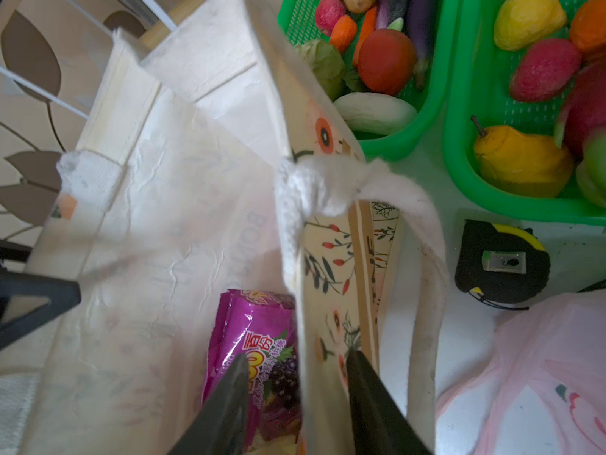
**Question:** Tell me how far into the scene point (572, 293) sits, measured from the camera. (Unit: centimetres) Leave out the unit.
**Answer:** 22.4

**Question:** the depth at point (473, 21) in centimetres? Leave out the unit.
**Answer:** 24.7

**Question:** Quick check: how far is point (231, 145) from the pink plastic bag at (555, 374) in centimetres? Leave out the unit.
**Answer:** 34.1

